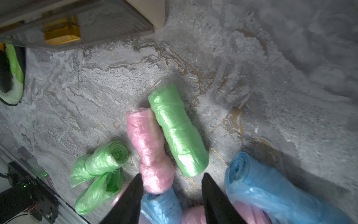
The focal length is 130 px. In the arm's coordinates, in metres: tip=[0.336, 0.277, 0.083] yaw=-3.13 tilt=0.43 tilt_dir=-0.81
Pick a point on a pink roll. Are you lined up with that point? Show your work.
Pink roll: at (151, 151)
Where the gripper would land: (186, 153)
Gap right in the picture ≈ -0.046 m
Gap up in the picture ≈ -0.007 m
Picture right, in the arm's axes = (cos(yaw), sin(yaw)) = (cos(-3.13), sin(-3.13)) = (-1.000, -0.012)
Picture up, in the arm's axes = (-sin(yaw), cos(yaw)) = (0.012, -1.000)
Move = gap right × picture right + gap up × picture up = -0.046 × (-1.000, -0.012) + (-0.007) × (0.012, -1.000) = (0.046, 0.008) m
New position = tip + move = (0.336, 0.277) + (0.046, 0.008) = (0.382, 0.285) m
Distance to move = √(0.046² + 0.008²) = 0.047 m
Lined up (within 0.02 m)? 0.047 ≥ 0.02, so no
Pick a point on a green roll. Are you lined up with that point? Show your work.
Green roll: at (178, 129)
Where the gripper would land: (186, 153)
Gap right in the picture ≈ -0.010 m
Gap up in the picture ≈ 0.023 m
Picture right, in the arm's axes = (cos(yaw), sin(yaw)) = (cos(-3.13), sin(-3.13)) = (-1.000, -0.012)
Picture up, in the arm's axes = (-sin(yaw), cos(yaw)) = (0.012, -1.000)
Move = gap right × picture right + gap up × picture up = -0.010 × (-1.000, -0.012) + 0.023 × (0.012, -1.000) = (0.010, -0.023) m
New position = tip + move = (0.336, 0.277) + (0.010, -0.023) = (0.346, 0.254) m
Distance to move = √(0.010² + (-0.023)²) = 0.025 m
Lined up (within 0.02 m)? 0.025 ≥ 0.02, so no
